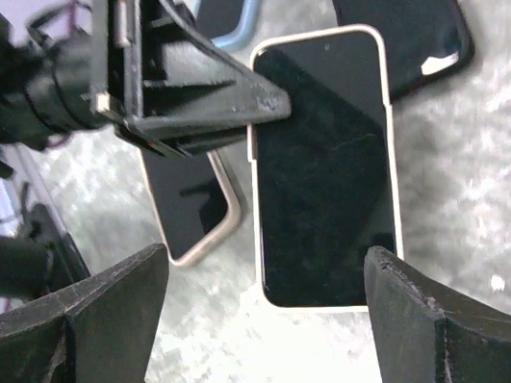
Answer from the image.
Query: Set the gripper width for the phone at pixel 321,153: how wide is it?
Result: The phone at pixel 321,153: about 7.5 cm.
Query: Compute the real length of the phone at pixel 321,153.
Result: 14.9 cm, roughly.
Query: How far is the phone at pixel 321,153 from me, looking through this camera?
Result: Roughly 22.1 cm from the viewpoint.
